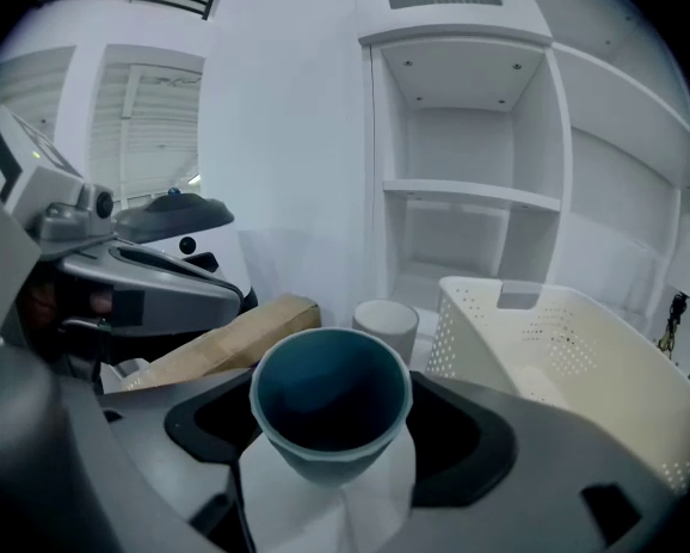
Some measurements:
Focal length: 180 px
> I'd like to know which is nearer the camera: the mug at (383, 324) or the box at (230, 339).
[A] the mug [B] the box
A
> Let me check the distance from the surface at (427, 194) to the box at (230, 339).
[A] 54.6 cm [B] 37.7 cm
A
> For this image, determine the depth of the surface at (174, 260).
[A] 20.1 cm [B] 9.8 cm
B
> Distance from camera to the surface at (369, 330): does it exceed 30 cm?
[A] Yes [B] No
B
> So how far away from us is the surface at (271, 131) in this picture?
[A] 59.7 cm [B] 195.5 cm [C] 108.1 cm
A
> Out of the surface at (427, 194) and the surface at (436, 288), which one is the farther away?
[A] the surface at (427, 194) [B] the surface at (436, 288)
B
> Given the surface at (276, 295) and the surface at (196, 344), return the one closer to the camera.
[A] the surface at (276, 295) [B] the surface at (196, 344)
B
